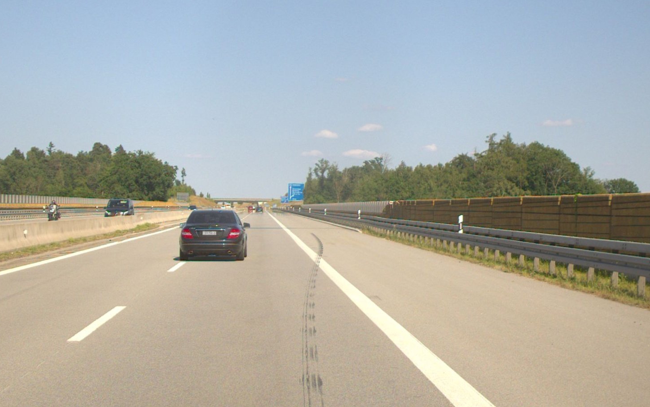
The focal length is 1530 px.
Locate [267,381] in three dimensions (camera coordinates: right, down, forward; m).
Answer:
(-0.50, 1.53, 13.26)

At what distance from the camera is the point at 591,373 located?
46.2ft

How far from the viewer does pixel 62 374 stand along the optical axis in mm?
13592

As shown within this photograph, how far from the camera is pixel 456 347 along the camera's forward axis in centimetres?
1653

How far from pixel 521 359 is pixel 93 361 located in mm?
4218

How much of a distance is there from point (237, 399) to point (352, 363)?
2.94m

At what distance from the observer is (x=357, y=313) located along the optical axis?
2141cm

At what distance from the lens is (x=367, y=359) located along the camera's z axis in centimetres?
1505

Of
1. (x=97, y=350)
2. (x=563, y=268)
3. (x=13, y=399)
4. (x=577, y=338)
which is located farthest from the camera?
(x=563, y=268)

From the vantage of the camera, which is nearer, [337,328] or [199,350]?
[199,350]

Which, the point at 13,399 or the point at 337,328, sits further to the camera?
the point at 337,328

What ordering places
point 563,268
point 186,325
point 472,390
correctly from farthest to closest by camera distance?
point 563,268, point 186,325, point 472,390

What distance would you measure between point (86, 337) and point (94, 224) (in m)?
47.4

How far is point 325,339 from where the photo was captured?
1738cm

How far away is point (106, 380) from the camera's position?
13.2 m

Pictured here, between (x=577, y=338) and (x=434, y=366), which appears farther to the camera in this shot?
(x=577, y=338)

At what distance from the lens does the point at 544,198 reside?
1781 inches

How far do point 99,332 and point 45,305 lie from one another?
16.3 feet

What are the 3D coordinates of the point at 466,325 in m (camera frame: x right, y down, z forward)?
(1.81, 1.54, 19.52)

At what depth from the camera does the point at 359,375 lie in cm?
1379

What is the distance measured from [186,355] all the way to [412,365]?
239cm

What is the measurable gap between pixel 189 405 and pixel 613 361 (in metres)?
5.31

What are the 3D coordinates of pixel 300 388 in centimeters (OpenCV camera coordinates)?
(-21, 152, 1272)
